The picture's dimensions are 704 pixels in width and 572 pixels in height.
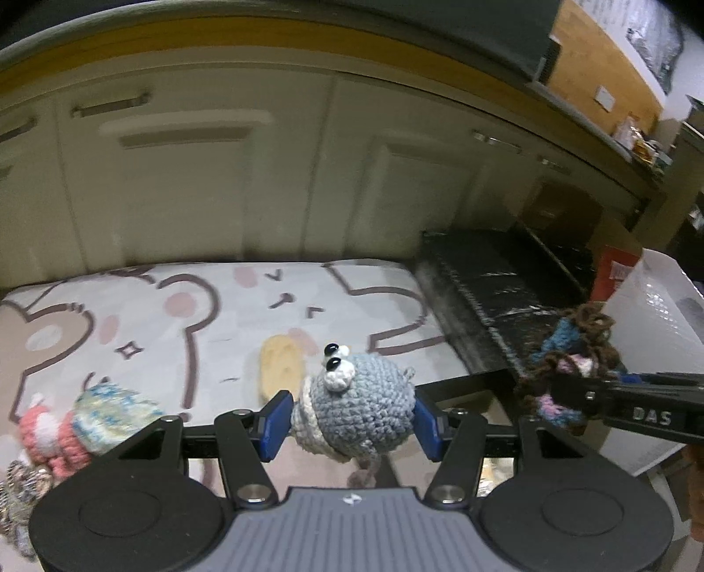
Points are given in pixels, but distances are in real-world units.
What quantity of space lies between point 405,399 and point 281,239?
398 millimetres

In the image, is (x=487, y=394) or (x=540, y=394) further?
(x=487, y=394)

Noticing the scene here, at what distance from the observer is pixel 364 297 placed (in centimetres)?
48.5

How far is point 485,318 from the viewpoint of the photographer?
0.404 meters

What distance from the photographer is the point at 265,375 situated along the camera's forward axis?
1.085ft

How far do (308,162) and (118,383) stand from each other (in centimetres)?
35.8

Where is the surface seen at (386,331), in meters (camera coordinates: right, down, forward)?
(0.049, 0.015, 0.449)

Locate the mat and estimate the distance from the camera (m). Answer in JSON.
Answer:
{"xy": [211, 317], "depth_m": 0.393}

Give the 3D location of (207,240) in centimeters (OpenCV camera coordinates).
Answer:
(-20.8, -11.7, 43.2)

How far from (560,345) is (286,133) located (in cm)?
36.9

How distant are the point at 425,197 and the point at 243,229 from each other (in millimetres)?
285

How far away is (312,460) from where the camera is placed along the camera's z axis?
0.979ft

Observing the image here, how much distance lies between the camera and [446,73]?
0.308 m

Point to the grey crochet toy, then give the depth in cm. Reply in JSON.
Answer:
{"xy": [359, 407], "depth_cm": 12.5}

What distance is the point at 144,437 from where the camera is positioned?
3.09 inches

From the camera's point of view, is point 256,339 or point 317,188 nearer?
point 256,339

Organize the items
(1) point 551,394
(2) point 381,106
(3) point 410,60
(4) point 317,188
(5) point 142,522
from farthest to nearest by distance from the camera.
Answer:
(4) point 317,188
(2) point 381,106
(3) point 410,60
(1) point 551,394
(5) point 142,522

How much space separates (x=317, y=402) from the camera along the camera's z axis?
132 mm

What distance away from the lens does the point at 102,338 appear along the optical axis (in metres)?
0.327
